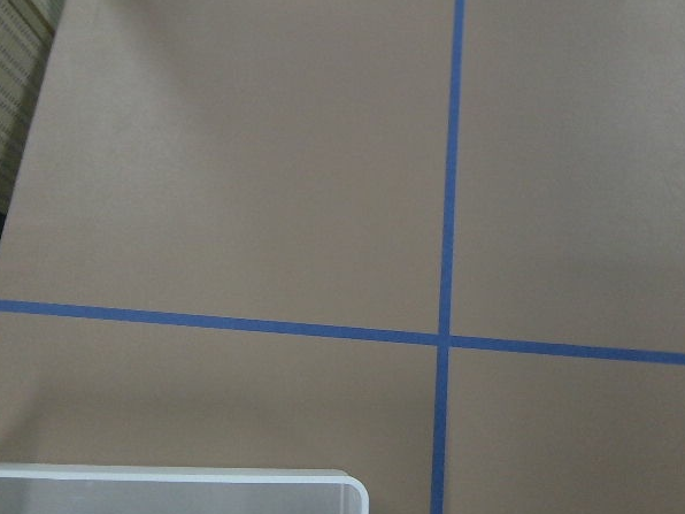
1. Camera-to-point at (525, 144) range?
50.9cm, roughly.
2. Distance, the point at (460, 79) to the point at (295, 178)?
Approximately 19.2cm.
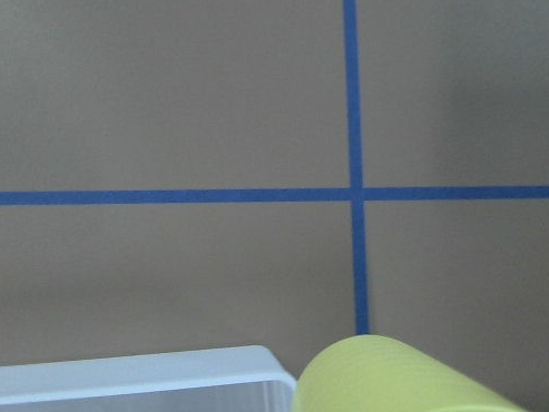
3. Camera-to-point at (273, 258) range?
38.0cm, roughly.
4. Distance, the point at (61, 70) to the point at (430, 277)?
Approximately 31.0cm.
